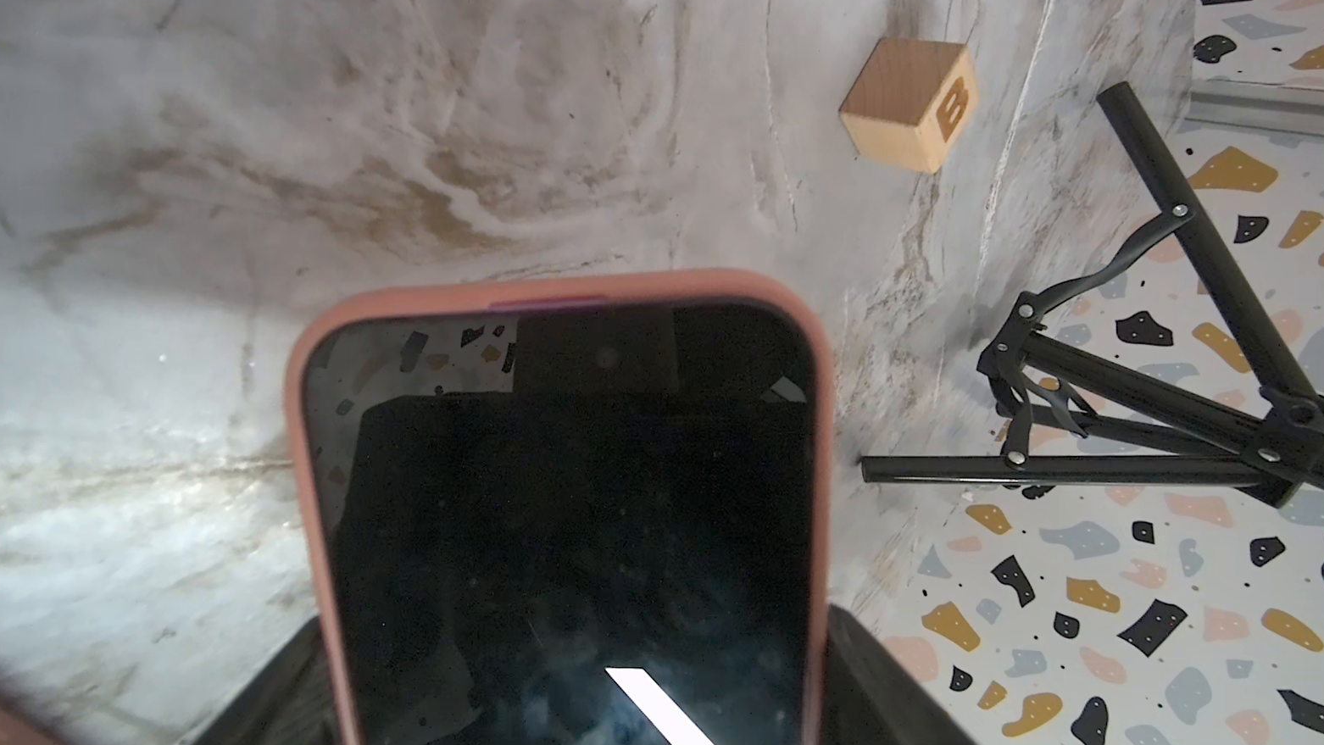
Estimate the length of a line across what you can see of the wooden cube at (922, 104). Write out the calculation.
Actual size ≈ 4.0 cm
Opposite edges: (862, 70), (964, 128)
Apparent size = √((964 - 862)² + (128 - 70)²) = 117 px
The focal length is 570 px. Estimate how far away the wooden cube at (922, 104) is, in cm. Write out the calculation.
Depth = focal length · actual size / apparent size = 570 · 4.0 / 117 = 19.5 cm
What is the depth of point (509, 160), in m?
0.14
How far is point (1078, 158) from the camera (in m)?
0.39
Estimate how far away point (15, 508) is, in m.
0.10
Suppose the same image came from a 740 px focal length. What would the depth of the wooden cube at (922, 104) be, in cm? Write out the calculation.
Depth = focal length · actual size / apparent size = 740 · 4.0 / 117 = 25.3 cm
